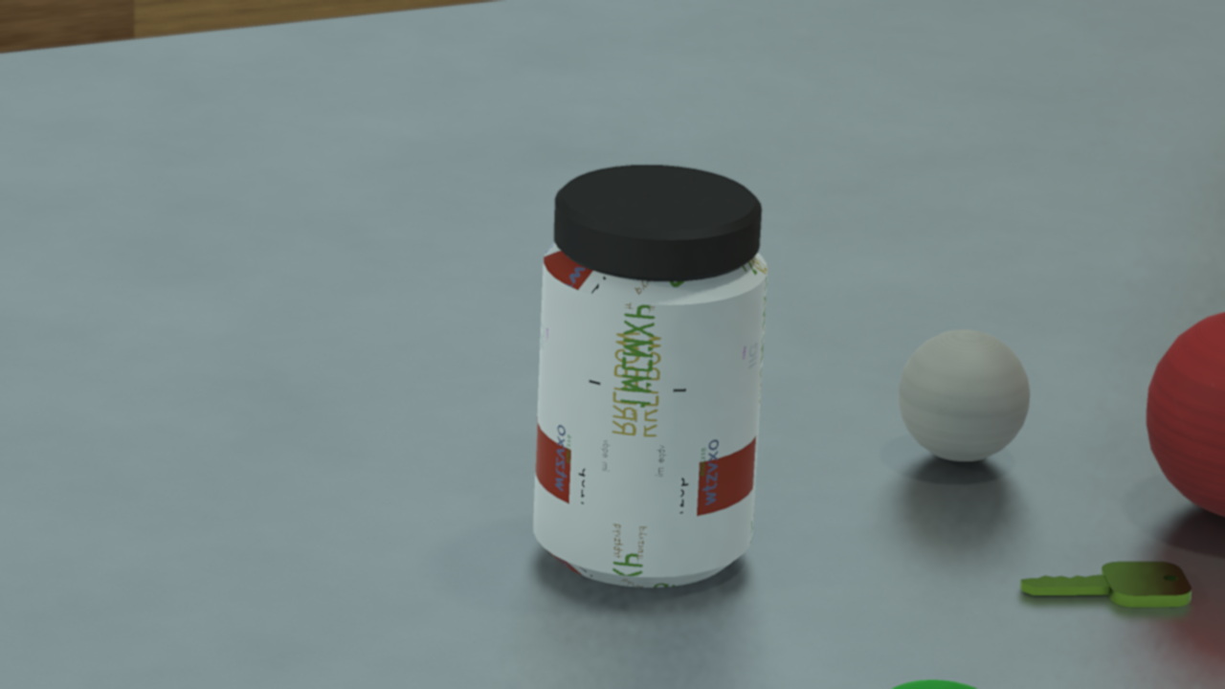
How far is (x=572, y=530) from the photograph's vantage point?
4.057ft

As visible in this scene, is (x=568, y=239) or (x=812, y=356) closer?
(x=568, y=239)

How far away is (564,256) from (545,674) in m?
0.12

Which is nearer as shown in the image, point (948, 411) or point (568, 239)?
point (568, 239)

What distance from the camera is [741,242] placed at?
1.21 metres

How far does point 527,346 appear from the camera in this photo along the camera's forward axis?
1.41m

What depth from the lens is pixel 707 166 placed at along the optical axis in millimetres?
1575

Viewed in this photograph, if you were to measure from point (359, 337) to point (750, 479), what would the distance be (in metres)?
0.21

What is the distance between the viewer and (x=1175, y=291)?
1477 millimetres

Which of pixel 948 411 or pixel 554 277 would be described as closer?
pixel 554 277

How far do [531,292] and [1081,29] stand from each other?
37.7 cm

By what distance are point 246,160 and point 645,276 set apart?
1.266ft

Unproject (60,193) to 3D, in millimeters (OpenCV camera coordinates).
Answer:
(-190, -52, 1520)

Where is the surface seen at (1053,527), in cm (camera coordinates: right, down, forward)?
(12.9, 5.4, 129.2)

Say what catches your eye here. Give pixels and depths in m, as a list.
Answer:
- ball [964, 395]: 1.311 m

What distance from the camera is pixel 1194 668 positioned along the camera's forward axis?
1208 mm

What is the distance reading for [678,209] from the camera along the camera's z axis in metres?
1.22

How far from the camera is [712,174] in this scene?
1.24 metres
